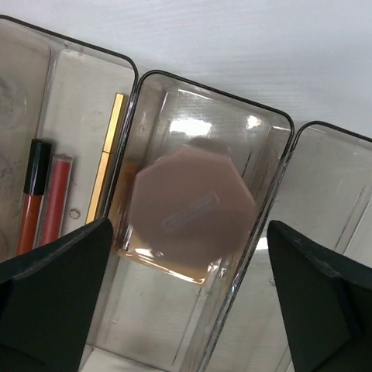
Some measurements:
Current distance from fingertips to the pink compact located at (192, 212)?
A. 2.2 centimetres
B. 4.3 centimetres
A.
How far ahead of the fingertips, along the approach axis, is the red pencils located at (34, 194)?
A. 9.3 centimetres
B. 4.9 centimetres
B.
How far across, left or right, is the red pencils located at (34, 194) from the jaws?
A. right 11.1 centimetres
B. left 11.1 centimetres
B.
